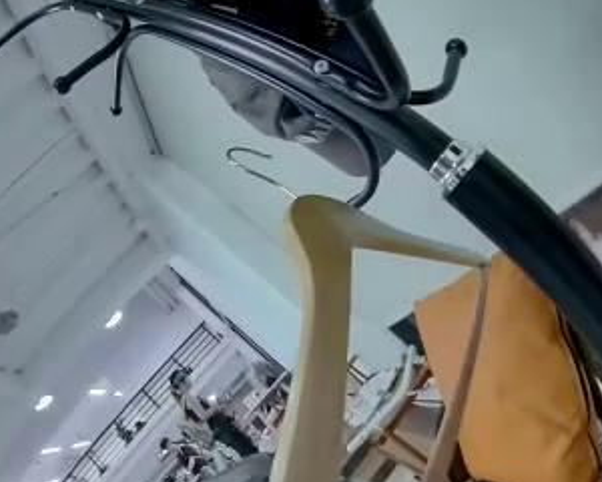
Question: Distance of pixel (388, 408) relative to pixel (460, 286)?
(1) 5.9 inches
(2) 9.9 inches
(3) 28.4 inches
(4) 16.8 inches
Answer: (4)

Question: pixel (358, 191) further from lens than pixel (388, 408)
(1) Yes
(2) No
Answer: (1)

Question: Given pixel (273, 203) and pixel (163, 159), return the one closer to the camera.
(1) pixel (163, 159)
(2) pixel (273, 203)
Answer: (2)

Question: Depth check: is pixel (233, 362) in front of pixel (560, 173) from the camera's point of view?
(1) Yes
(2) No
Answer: (2)

